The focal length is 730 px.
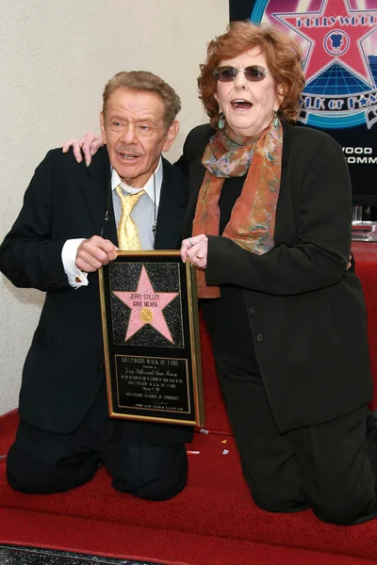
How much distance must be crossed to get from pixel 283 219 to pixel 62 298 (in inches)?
28.0

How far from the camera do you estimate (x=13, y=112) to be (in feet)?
9.13

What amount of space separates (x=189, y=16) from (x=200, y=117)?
1.84ft

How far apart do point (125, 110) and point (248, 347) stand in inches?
29.1

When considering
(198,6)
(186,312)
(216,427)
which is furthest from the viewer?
(198,6)

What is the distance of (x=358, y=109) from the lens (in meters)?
2.78

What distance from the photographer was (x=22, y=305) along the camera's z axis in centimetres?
295

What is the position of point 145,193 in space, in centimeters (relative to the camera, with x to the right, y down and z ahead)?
(-13, -26, 214)

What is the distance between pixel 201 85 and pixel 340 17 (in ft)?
3.19

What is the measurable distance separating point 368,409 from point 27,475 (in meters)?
1.06

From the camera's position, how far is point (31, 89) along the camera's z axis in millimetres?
2869

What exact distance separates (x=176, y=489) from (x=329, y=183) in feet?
3.46

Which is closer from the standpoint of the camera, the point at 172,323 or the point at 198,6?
the point at 172,323

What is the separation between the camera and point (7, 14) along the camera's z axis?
8.87 ft

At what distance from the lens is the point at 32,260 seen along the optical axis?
2.05 meters

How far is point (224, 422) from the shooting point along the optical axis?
269 cm

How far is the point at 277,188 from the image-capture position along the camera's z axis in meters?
1.86

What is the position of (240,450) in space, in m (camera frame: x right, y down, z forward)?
(0.15, 0.49, 2.12)

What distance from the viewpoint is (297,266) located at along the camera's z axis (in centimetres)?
181

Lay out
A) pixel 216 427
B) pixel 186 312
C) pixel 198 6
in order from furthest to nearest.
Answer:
pixel 198 6 → pixel 216 427 → pixel 186 312

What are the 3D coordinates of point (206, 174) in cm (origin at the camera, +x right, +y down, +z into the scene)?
(5, -30, 202)
